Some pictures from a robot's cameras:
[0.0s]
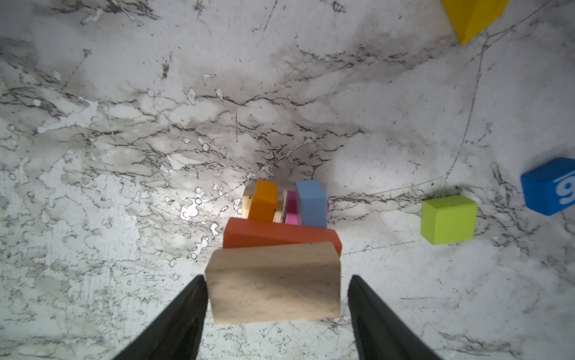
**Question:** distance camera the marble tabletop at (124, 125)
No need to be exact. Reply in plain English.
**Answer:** From the viewpoint of this photo, the marble tabletop at (124, 125) is 6 inches away.

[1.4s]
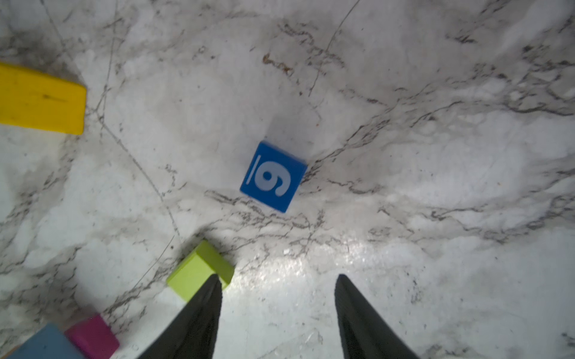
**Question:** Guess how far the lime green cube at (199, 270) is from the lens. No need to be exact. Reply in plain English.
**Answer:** From where the picture was taken, the lime green cube at (199, 270) is about 5 inches away.

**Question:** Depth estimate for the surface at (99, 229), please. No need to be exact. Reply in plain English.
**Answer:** The camera sees the surface at (99, 229) at a depth of 6 inches.

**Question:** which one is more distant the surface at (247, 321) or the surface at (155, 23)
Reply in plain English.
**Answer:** Of the surface at (247, 321) and the surface at (155, 23), the one sitting further away is the surface at (247, 321).

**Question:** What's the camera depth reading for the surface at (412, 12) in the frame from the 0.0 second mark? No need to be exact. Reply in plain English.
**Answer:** The camera sees the surface at (412, 12) in the frame from the 0.0 second mark at a depth of 5 inches.

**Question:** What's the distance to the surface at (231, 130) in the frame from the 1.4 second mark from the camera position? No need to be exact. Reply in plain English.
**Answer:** The camera is separated from the surface at (231, 130) in the frame from the 1.4 second mark by 5 inches.

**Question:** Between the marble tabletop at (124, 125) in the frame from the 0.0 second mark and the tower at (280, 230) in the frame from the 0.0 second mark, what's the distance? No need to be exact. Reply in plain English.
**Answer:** Measured point to point, the marble tabletop at (124, 125) in the frame from the 0.0 second mark and the tower at (280, 230) in the frame from the 0.0 second mark are 5 inches apart.

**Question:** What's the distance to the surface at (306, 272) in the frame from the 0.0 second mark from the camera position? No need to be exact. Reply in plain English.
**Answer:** Seen from the camera, the surface at (306, 272) in the frame from the 0.0 second mark lies at a depth of 3 inches.

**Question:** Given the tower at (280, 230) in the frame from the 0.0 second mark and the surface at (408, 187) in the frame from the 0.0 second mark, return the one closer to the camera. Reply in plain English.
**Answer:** In the comparison between the tower at (280, 230) in the frame from the 0.0 second mark and the surface at (408, 187) in the frame from the 0.0 second mark, the closer to the camera is the tower at (280, 230) in the frame from the 0.0 second mark.

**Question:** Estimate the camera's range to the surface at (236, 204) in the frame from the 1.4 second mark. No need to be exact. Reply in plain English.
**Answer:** The picture puts the surface at (236, 204) in the frame from the 1.4 second mark at a depth of 5 inches.

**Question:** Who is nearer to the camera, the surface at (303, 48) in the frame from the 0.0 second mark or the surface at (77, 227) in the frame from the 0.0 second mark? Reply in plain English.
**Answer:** Between the surface at (303, 48) in the frame from the 0.0 second mark and the surface at (77, 227) in the frame from the 0.0 second mark, the one more in the foreground is the surface at (303, 48) in the frame from the 0.0 second mark.

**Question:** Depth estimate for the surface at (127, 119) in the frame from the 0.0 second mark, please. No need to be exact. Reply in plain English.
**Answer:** As far as I can tell, the surface at (127, 119) in the frame from the 0.0 second mark is 5 inches from the camera.

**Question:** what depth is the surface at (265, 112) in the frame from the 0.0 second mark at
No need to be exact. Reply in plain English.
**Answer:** The surface at (265, 112) in the frame from the 0.0 second mark appears at a camera distance of 6 inches.

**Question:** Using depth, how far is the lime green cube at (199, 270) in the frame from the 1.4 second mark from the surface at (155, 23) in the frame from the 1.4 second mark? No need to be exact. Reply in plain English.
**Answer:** A string stretched from the lime green cube at (199, 270) in the frame from the 1.4 second mark to the surface at (155, 23) in the frame from the 1.4 second mark would measure 5 inches.

